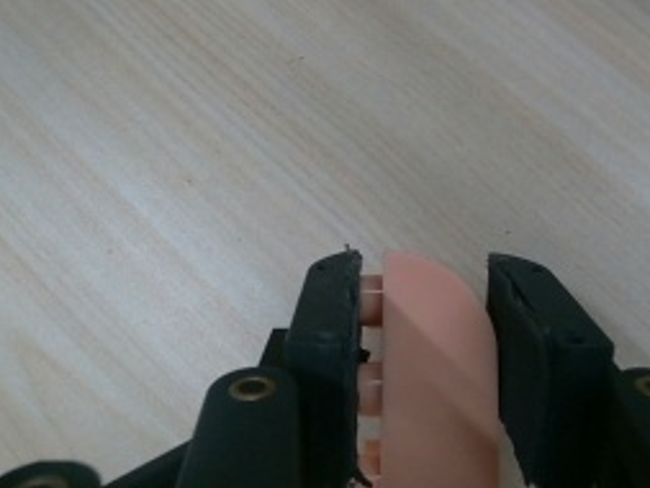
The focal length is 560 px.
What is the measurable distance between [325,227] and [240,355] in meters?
0.036

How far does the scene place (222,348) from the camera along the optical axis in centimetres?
13.3

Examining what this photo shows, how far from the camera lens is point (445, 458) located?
8.0 centimetres

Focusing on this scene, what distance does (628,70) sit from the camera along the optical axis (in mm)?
126

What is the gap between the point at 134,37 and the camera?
0.497 feet

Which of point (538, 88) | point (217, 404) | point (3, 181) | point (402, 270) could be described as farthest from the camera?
point (3, 181)

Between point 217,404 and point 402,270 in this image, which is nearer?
point 217,404

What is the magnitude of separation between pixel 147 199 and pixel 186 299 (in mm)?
27

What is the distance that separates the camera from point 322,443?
75 millimetres

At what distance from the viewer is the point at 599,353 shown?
0.069m

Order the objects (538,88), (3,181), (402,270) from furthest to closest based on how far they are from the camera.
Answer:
(3,181), (538,88), (402,270)

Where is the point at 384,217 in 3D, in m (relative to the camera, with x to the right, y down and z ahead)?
(0.014, -0.006, 0.131)

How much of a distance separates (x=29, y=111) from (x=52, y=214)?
2.9 cm

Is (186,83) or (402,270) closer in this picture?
(402,270)

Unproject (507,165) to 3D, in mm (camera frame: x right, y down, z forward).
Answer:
(43, -18, 128)

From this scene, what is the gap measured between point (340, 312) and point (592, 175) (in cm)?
7.7

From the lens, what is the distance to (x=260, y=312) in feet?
0.435

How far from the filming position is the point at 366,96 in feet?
0.449

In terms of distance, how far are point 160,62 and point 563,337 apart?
0.122 metres

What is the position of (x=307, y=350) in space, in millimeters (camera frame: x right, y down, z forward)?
(-2, 14, 74)

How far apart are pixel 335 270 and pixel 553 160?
0.065 meters

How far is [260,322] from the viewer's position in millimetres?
132
